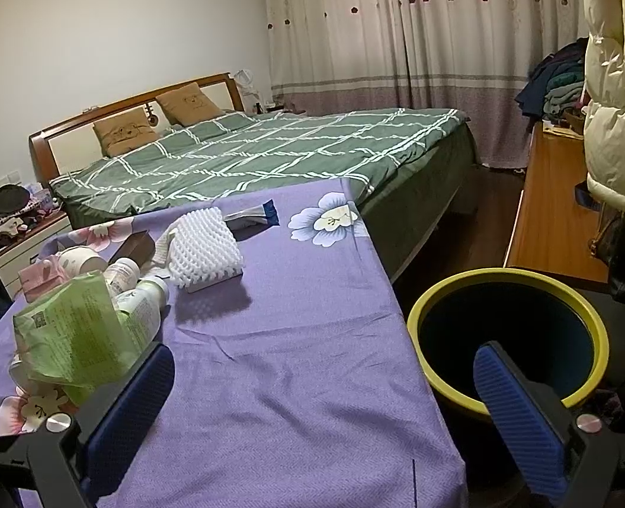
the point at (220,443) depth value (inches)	9.3
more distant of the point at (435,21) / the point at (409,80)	point at (409,80)
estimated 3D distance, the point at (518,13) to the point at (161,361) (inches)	122.2
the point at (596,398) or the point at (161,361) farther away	point at (596,398)
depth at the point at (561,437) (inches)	2.4
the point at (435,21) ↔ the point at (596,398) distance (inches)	114.6
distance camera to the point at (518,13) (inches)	78.6
